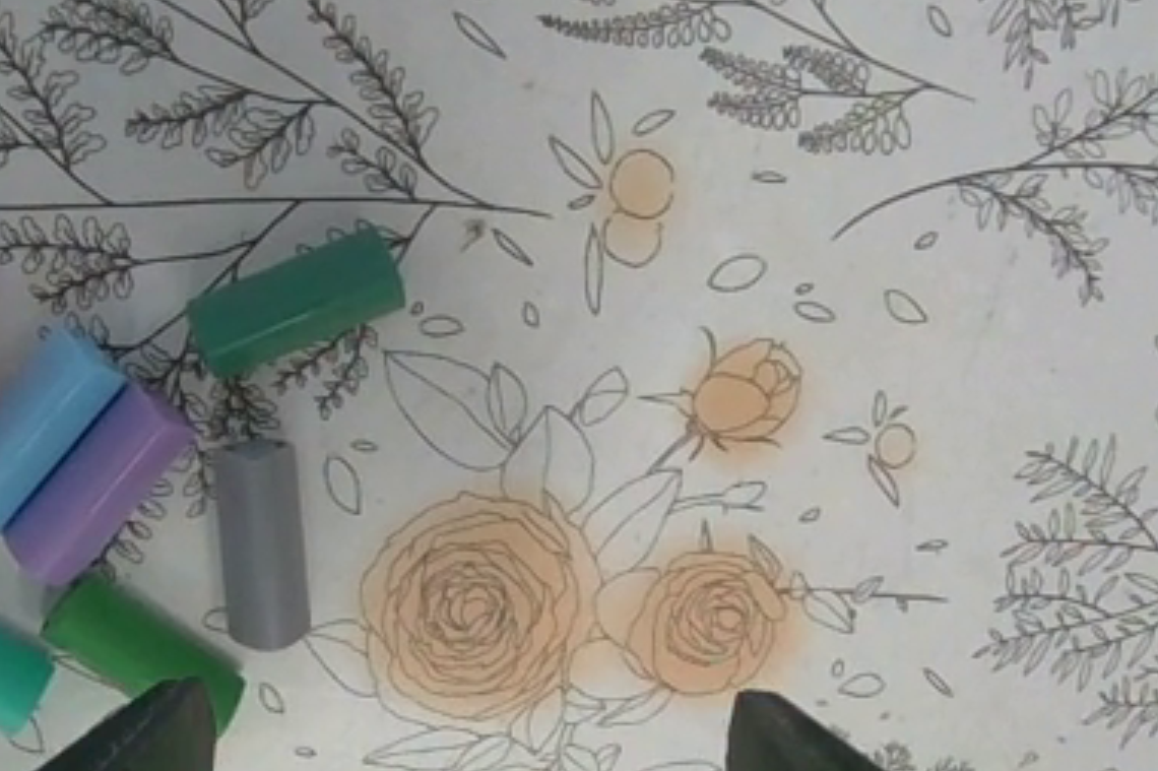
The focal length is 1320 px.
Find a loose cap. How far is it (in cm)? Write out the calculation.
Position in the image: (95, 486)
Edge pixels: (24, 574), (167, 407)
Span in pixels = √((167 − 24)² + (574 − 407)²) = 220 px
Real span ≈ 3.2 cm
Depth = focal length × real span ÷ span in pixels = 1320 × 3.2 ÷ 220 = 19.2 cm
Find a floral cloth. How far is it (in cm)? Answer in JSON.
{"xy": [1028, 263], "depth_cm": 22.0}
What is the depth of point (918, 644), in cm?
23.7
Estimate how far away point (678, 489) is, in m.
0.217
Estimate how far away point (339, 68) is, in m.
0.187
